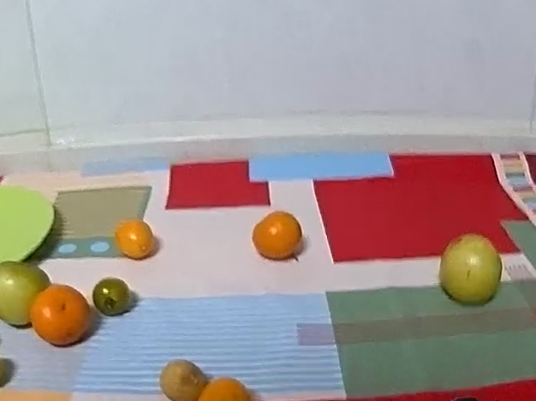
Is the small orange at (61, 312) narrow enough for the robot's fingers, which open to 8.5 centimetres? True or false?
True.
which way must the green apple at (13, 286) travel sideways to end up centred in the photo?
Right.
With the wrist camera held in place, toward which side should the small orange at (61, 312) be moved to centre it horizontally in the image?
Right.
